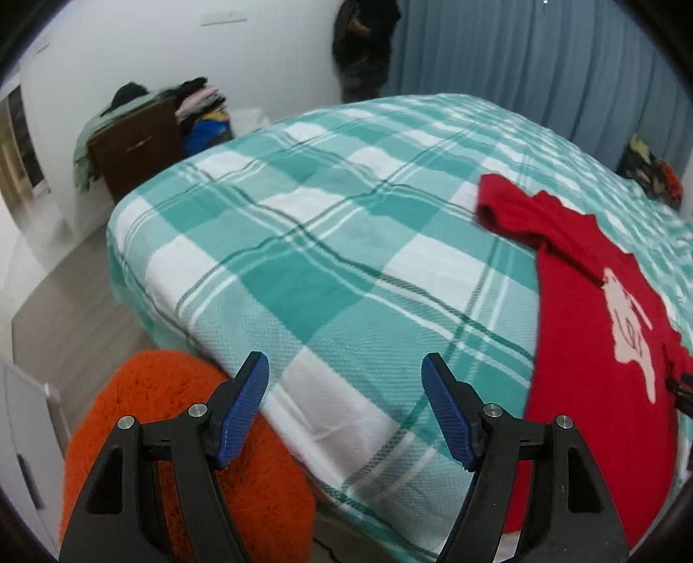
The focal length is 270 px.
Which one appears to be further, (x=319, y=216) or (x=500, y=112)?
(x=500, y=112)

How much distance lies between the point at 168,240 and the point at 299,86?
6.959 feet

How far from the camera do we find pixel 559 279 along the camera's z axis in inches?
8.35

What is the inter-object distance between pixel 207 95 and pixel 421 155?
1.214m

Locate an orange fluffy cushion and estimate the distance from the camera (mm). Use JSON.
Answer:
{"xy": [160, 386], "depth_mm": 109}

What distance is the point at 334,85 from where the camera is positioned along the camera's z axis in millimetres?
1890

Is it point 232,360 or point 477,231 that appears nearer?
point 232,360

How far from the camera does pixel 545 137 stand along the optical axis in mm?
749

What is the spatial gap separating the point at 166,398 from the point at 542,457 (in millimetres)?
160

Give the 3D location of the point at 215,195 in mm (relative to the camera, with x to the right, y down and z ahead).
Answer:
(-151, -109, 279)

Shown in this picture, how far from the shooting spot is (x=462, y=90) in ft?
5.369

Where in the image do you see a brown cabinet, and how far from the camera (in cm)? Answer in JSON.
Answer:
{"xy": [134, 147], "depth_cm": 70.6}

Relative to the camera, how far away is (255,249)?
20.8cm

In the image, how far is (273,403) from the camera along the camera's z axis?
0.147m

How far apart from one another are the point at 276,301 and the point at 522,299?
0.204 metres

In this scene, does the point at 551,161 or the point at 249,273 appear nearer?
the point at 249,273

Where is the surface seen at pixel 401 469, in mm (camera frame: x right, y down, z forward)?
(34, 104, 124)

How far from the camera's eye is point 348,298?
0.193m

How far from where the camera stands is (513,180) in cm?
37.0

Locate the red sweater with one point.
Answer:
(581, 312)
